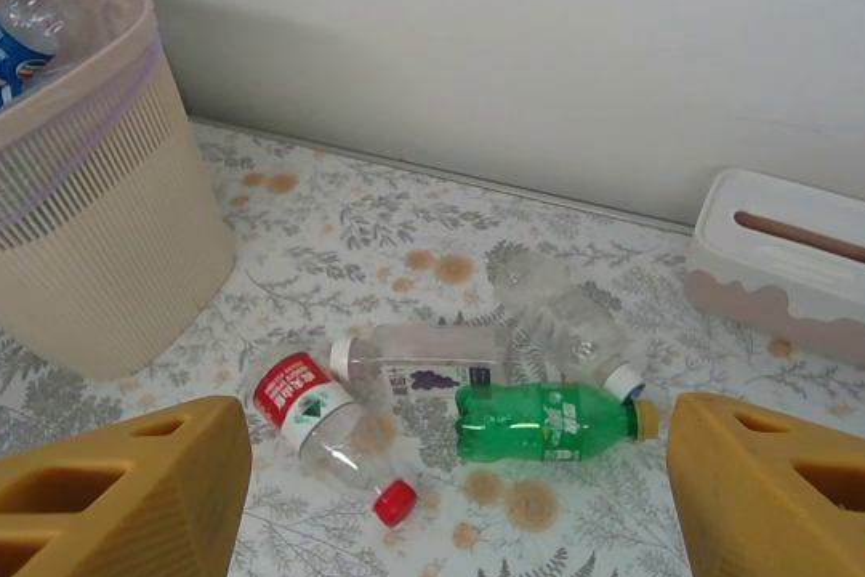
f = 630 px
Q1. From the viewpoint of someone standing in front of the camera but facing away from the lens, on which side, right or left, does the red-labelled bottle seen at (298, 398) sit relative to the green bottle seen at (534, 422)?
A1. left

Q2. As the camera sees it, on which side, right or left, is the red-labelled bottle seen at (298, 398) free to be touched without a sideways swipe also catching the green bottle seen at (534, 422)?
A2. left

